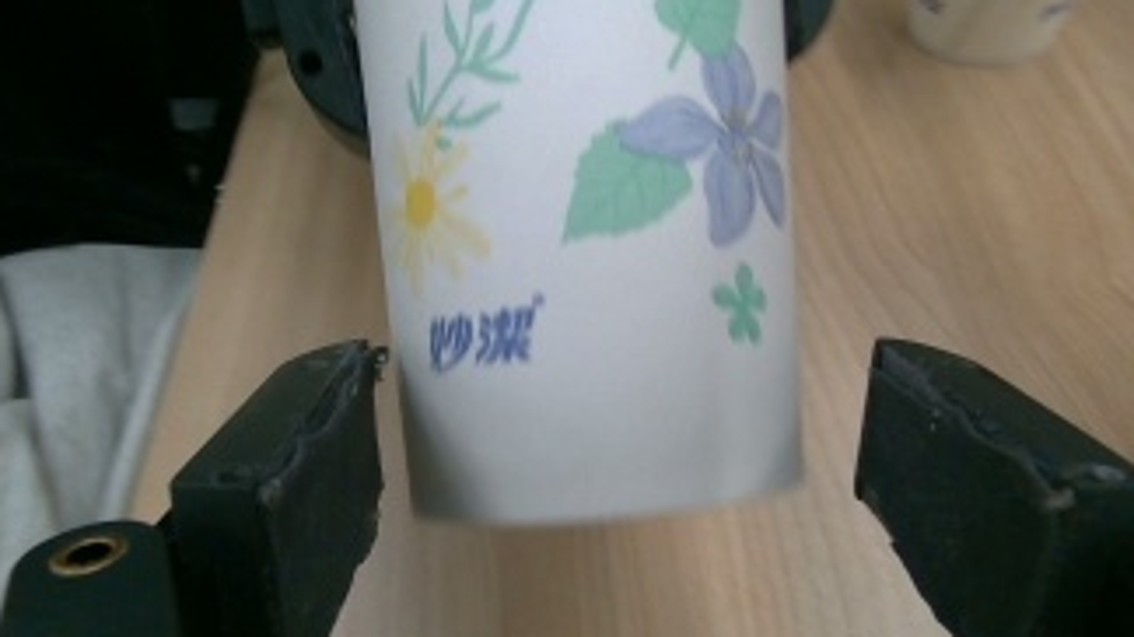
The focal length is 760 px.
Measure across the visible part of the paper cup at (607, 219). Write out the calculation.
Real span ≈ 5.6 cm
Opposite edges: (384, 229), (790, 211)
Span in pixels = √((790 − 384)² + (229 − 211)²) = 406 px
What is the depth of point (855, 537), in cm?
19.3
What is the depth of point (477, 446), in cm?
10.3
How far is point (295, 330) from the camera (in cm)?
26.5
